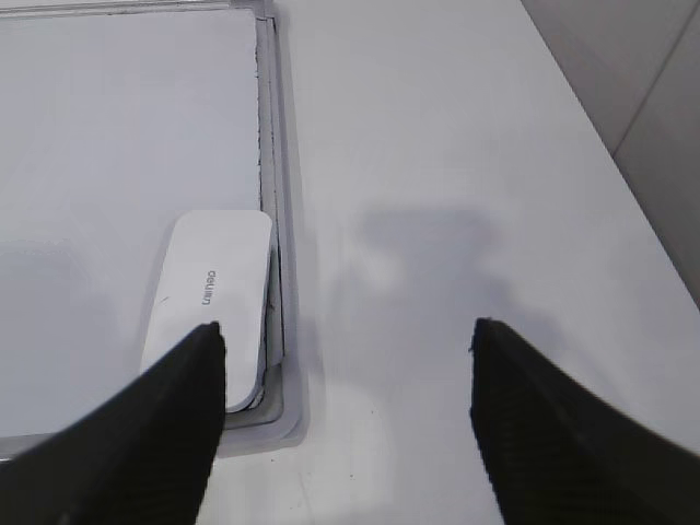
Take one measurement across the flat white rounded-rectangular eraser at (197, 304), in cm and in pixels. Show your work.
Actual span ~ 6.6 cm
Opposite edges: (155, 299), (265, 314)
Span in pixels = sqrt((265 - 155)**2 + (314 - 299)**2) = 111 px
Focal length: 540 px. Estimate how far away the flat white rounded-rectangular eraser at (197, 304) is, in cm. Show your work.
Distance = focal length * actual span / span in pixels = 540 * 6.6 / 111 = 32.1 cm
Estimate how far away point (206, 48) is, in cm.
50.8
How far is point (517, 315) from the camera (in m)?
0.355
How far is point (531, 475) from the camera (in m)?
0.088
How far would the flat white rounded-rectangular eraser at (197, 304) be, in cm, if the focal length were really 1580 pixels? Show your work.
Distance = focal length * actual span / span in pixels = 1580 * 6.6 / 111 = 93.9 cm
